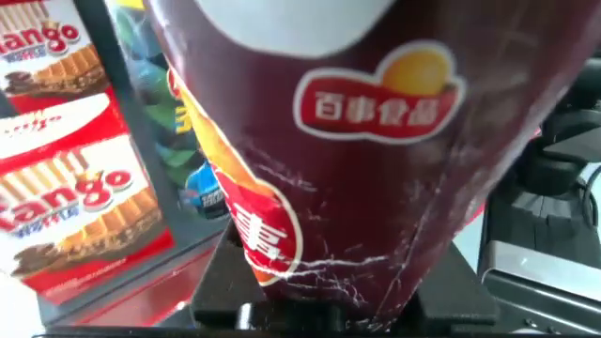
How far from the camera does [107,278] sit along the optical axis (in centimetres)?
24.8

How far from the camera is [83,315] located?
0.778 ft

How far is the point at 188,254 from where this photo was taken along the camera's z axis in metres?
0.280

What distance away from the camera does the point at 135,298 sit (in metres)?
0.256

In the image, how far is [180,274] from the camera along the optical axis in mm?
274

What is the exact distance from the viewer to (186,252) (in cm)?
28.0

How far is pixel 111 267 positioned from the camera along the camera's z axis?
0.245 meters

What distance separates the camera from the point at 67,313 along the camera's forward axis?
0.233m

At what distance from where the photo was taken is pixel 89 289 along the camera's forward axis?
24.6 cm
